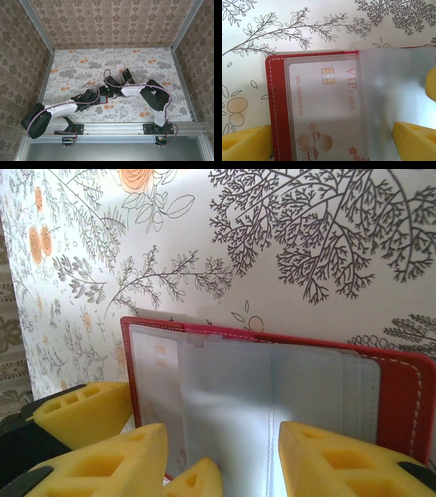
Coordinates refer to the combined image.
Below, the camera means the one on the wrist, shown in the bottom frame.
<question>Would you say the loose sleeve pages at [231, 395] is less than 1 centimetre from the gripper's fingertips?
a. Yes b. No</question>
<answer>b.</answer>
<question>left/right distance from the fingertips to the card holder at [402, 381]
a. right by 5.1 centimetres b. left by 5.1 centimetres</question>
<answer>a.</answer>
